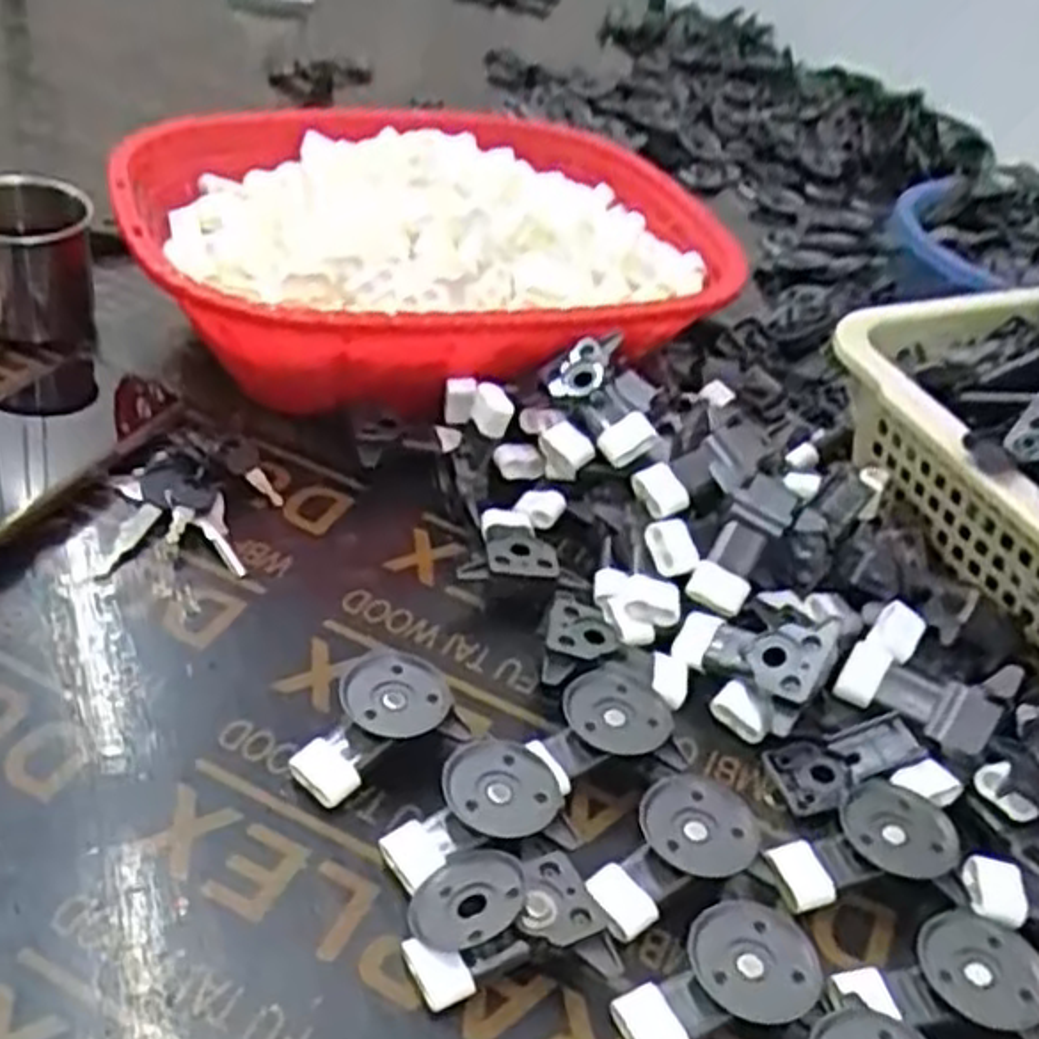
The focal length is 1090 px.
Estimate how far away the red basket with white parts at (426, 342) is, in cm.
67.4
